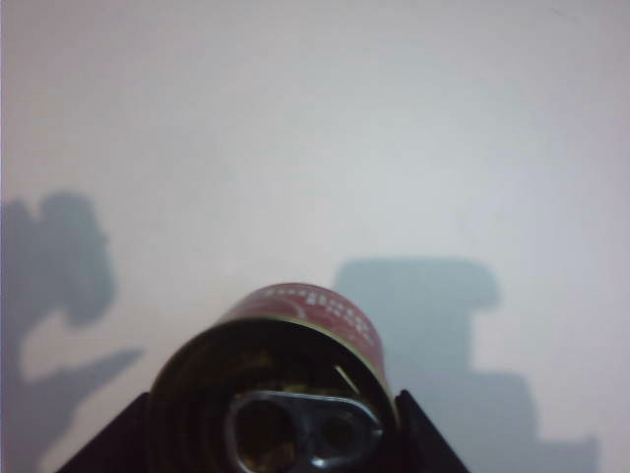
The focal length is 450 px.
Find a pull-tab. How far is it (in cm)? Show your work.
Position in the image: (287, 433)
Endpoints: (225, 431), (382, 431)
Apparent size = 382 − 225 = 157 px
Physical size ≈ 3.3 cm
Depth = focal length × physical size ÷ apparent size = 450 × 3.3 ÷ 157 = 9.5 cm
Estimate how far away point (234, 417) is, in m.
0.094
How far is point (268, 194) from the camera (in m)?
0.277
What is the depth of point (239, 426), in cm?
9.5
